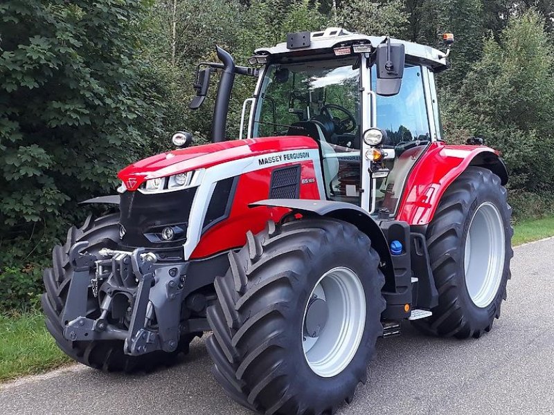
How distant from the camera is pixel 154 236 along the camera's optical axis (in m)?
3.56

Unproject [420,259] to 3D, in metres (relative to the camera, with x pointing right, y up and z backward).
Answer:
(1.11, -0.40, -4.41)

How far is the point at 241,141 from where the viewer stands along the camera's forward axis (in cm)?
404

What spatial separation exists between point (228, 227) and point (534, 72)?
15.0m

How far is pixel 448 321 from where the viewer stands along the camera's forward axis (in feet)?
15.3

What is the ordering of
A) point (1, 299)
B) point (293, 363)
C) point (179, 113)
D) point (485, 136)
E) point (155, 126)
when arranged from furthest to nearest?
1. point (485, 136)
2. point (179, 113)
3. point (155, 126)
4. point (1, 299)
5. point (293, 363)

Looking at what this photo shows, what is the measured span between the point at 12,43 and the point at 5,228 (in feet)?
6.58

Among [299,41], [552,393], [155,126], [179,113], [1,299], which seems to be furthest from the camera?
[179,113]

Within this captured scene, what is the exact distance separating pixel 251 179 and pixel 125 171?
2.74ft

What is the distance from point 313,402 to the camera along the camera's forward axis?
10.8 feet

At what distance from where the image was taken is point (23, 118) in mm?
6270

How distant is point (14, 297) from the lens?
6070mm

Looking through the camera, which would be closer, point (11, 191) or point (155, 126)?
point (11, 191)

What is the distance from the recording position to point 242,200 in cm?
374

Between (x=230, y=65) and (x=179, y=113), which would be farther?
(x=179, y=113)

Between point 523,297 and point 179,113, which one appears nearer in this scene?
point 523,297

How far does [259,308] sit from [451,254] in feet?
6.75

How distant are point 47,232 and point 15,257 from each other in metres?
0.44

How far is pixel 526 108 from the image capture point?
53.6 ft

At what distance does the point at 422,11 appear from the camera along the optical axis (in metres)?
22.2

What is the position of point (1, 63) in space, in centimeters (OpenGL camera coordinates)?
(-272, 142, -561)

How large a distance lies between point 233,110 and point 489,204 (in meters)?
5.79

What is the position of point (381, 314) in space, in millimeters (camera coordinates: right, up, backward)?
(753, -768, -4090)
